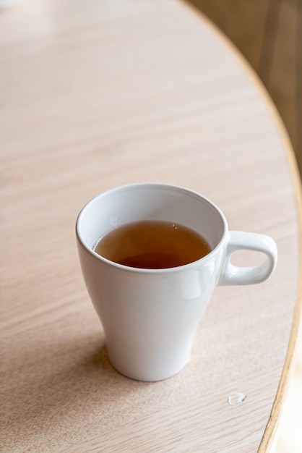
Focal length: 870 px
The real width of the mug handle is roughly 3.7 centimetres.
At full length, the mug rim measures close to 8.8 centimetres.
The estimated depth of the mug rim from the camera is 49.2 centimetres.
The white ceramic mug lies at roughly 49.9 centimetres from the camera.
